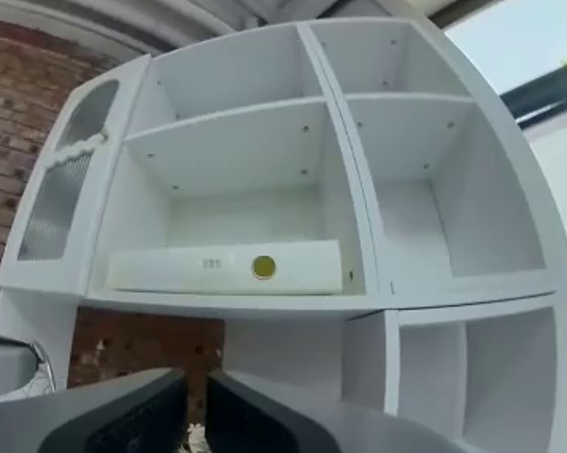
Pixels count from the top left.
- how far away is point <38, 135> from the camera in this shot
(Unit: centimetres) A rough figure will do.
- 56 cm
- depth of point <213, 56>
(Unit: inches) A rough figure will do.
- 22 in
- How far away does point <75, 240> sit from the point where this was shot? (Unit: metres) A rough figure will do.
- 0.28 m
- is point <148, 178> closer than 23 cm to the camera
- nope
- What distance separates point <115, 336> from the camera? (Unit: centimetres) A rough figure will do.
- 59 cm
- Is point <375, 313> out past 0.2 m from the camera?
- yep
